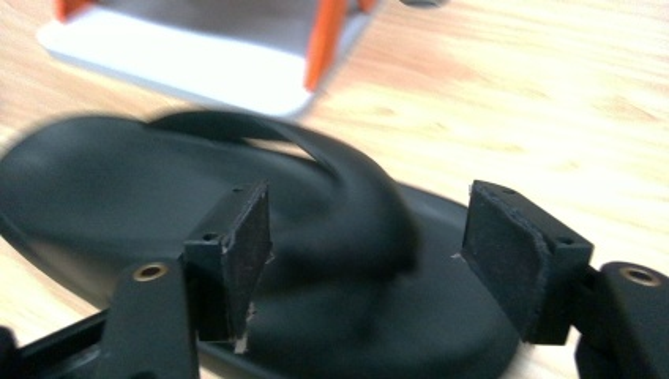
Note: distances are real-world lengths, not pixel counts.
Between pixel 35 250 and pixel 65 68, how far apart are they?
6.78 inches

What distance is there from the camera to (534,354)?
5.68 inches

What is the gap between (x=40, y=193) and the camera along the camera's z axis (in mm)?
191

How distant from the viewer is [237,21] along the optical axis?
28.8 cm

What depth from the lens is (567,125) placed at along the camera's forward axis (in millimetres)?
228

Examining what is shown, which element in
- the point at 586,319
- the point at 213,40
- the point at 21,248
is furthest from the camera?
the point at 213,40

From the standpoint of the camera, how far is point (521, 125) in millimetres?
229

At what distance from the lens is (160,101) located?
24.7 centimetres

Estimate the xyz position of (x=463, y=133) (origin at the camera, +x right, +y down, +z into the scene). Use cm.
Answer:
(8.5, -3.7, 22.5)

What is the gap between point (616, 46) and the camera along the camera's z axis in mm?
275

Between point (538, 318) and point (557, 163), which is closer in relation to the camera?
point (538, 318)

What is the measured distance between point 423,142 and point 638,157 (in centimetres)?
13.2

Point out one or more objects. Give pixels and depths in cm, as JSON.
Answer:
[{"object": "sandal", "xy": [142, 206], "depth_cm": 19.0}]

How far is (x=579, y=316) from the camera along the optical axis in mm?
67

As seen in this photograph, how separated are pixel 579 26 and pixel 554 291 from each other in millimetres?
321

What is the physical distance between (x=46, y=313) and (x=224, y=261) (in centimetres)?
15.7

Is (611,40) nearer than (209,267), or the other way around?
(209,267)

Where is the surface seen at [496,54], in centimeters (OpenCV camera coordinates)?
(12.9, -10.7, 27.2)
